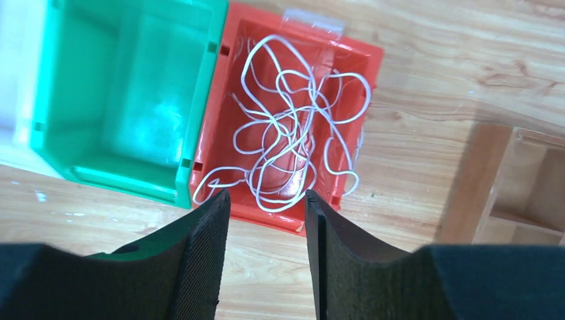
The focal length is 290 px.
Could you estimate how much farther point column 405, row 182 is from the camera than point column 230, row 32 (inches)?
about 4.3 in

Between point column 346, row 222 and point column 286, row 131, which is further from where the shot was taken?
point column 286, row 131

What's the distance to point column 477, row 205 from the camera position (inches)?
about 11.0 in

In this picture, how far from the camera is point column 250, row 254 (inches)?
about 12.7 in

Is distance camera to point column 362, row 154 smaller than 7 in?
no

